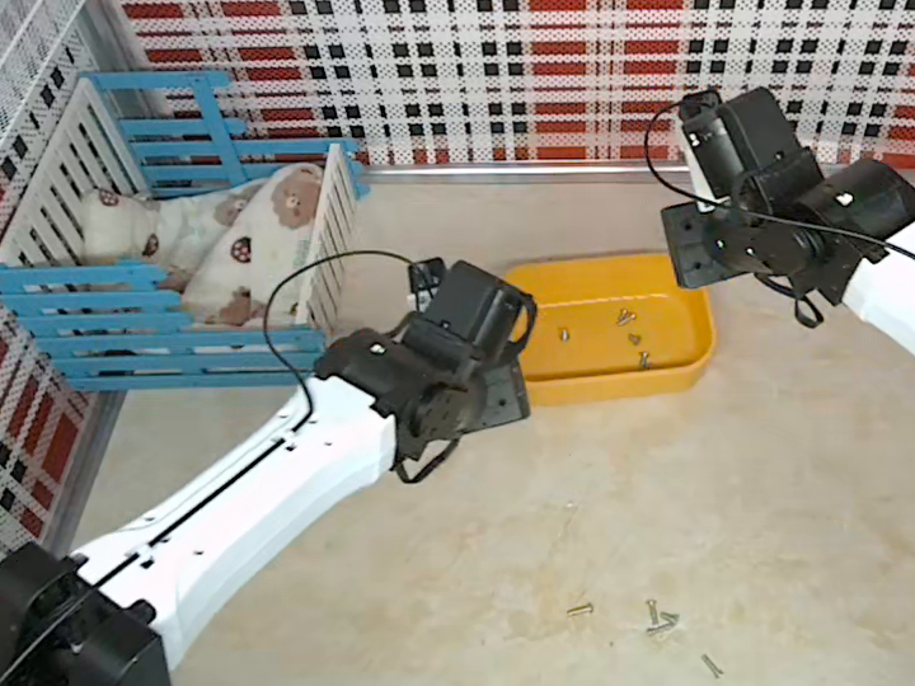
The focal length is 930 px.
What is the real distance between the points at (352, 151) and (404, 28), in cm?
22.5
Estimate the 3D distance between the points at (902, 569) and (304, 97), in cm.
90.0
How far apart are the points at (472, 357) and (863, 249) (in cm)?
26.9
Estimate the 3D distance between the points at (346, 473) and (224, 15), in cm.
74.9
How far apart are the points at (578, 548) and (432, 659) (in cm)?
17.1
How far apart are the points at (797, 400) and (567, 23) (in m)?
0.518
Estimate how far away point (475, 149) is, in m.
1.283
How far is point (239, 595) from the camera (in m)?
0.494
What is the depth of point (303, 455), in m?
0.522
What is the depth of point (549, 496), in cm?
95.9
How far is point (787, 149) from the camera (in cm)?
61.3
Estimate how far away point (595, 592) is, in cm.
88.3
